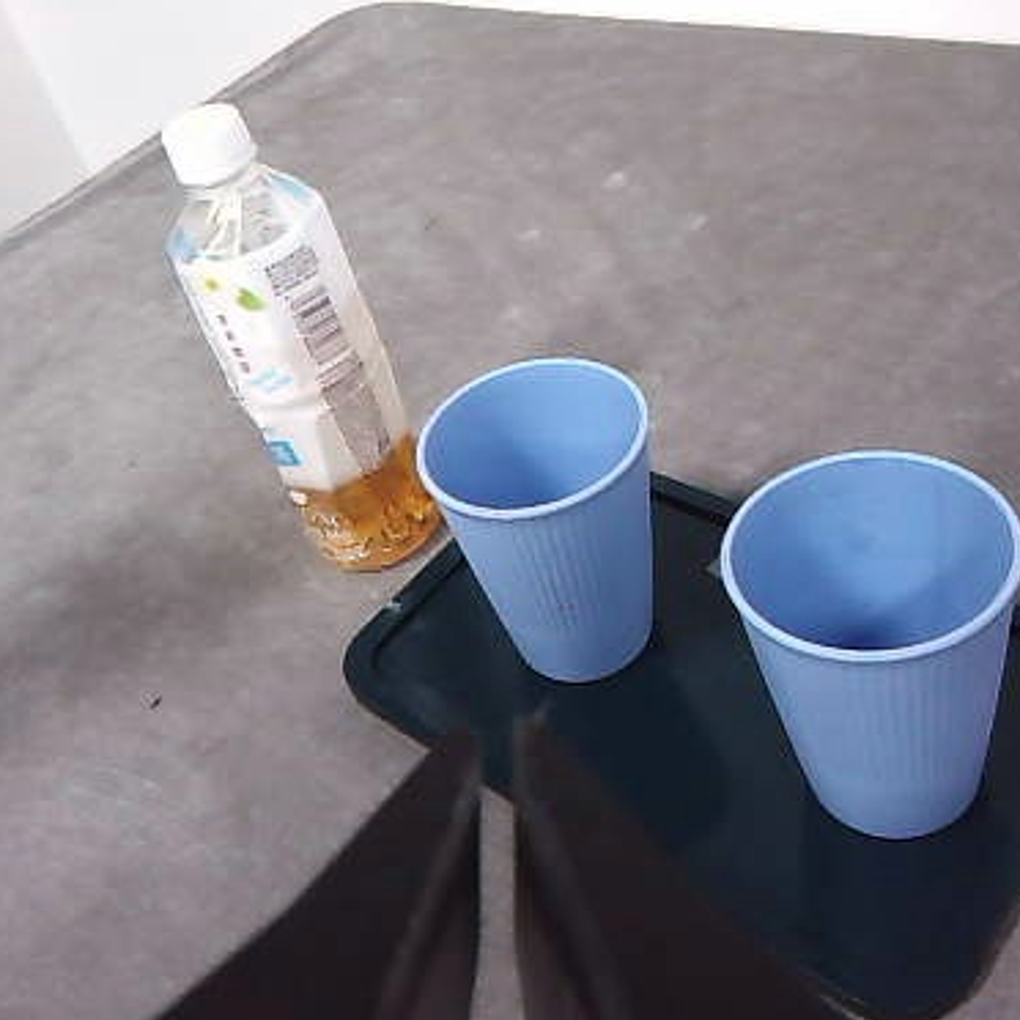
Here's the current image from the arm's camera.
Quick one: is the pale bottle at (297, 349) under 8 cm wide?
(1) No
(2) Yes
(2)
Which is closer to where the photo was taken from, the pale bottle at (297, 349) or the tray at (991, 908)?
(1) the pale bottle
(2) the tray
(2)
